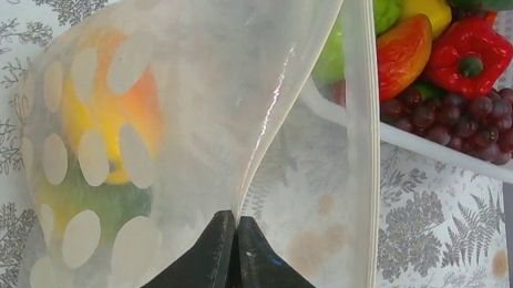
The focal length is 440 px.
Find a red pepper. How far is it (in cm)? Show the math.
Pixel: (471, 54)
Opposite edges: (445, 89), (491, 26)
Size in the image = √((491 − 445)² + (89 − 26)²) = 78 px
Actual size ≈ 7.1 cm
Distance = focal length × actual size ÷ size in the image = 440 × 7.1 ÷ 78 = 40.1 cm
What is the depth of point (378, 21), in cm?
39.9
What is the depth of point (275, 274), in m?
0.09
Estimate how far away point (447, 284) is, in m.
0.56
